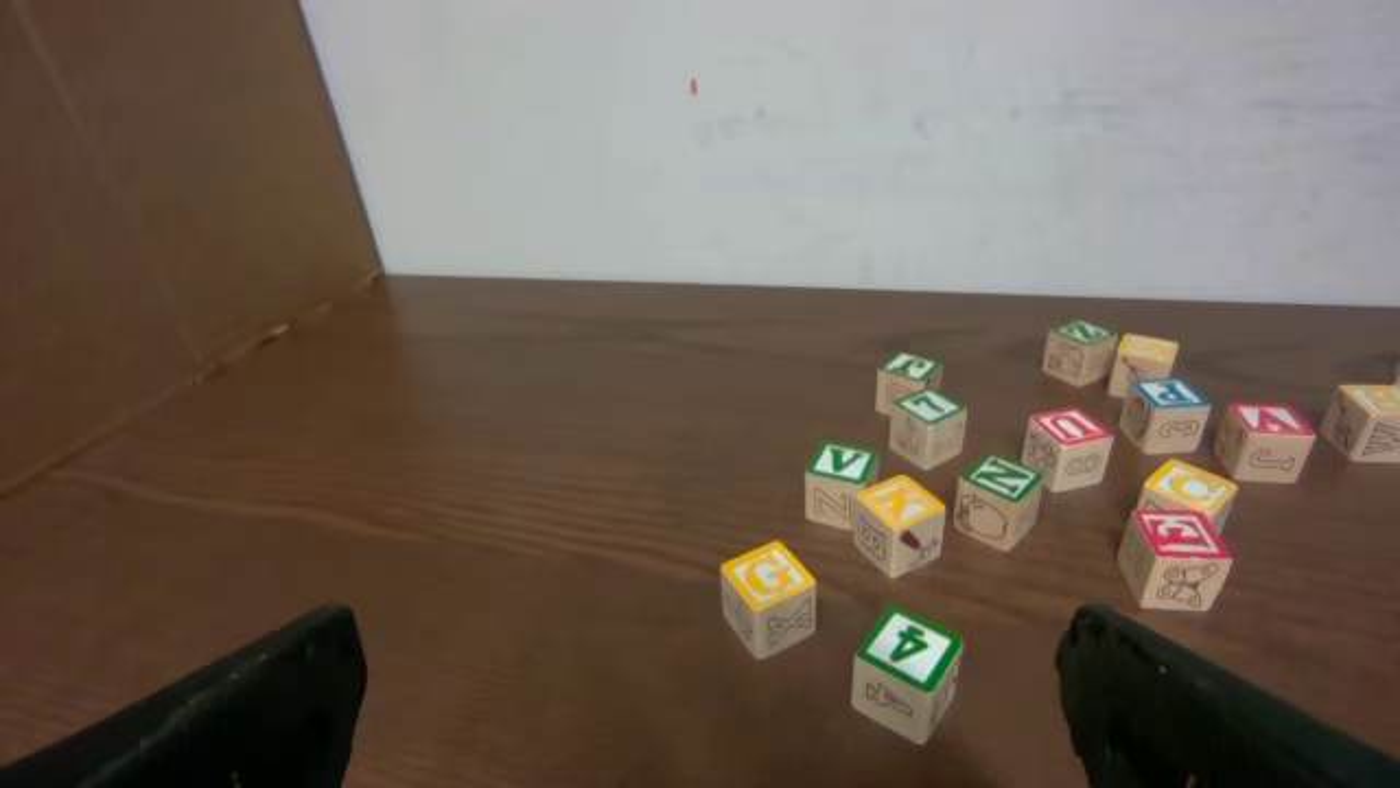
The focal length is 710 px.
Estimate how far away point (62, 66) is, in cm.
45.3
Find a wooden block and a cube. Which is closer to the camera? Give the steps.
Wooden block: pixel (911, 649), depth ≈ 25.7 cm
Cube: pixel (1173, 557), depth ≈ 28.4 cm
Compare the depths: 25.7 < 28.4
Closer: wooden block
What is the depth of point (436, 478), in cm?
42.1
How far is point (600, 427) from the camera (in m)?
0.455
